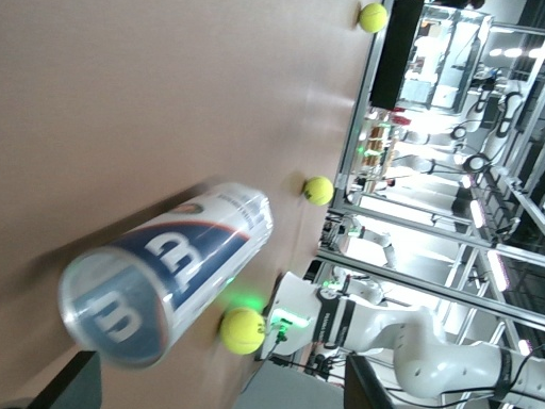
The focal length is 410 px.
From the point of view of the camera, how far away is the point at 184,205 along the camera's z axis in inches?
12.16

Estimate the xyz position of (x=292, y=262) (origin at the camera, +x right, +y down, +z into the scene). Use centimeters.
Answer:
(5.1, 15.5, 110.4)

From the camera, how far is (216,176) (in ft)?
1.387

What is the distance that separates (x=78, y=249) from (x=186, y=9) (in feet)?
0.588

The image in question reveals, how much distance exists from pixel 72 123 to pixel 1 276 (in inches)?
3.30

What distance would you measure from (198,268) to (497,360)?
81.8cm

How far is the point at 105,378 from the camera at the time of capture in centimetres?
30.7

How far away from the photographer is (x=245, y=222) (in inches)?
12.70

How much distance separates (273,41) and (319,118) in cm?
45.1

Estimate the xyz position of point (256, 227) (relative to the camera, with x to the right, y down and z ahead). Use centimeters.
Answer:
(-1.4, 1.9, 33.9)

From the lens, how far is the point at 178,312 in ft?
0.762

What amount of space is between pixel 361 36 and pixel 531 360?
0.915m

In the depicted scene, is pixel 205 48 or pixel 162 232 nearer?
pixel 162 232

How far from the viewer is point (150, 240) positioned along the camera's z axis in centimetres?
24.5

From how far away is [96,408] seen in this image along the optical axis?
0.143 meters

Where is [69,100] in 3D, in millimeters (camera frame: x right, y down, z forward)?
(-102, -52, 204)

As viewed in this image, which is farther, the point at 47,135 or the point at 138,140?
the point at 138,140

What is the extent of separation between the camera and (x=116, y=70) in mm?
233

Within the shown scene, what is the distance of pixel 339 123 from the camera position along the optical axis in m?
1.251

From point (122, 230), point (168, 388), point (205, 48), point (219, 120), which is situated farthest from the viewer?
point (168, 388)

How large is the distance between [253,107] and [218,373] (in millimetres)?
429

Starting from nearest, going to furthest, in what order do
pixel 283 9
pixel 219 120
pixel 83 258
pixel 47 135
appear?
pixel 47 135, pixel 83 258, pixel 219 120, pixel 283 9

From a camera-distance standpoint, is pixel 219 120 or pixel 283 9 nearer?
pixel 219 120
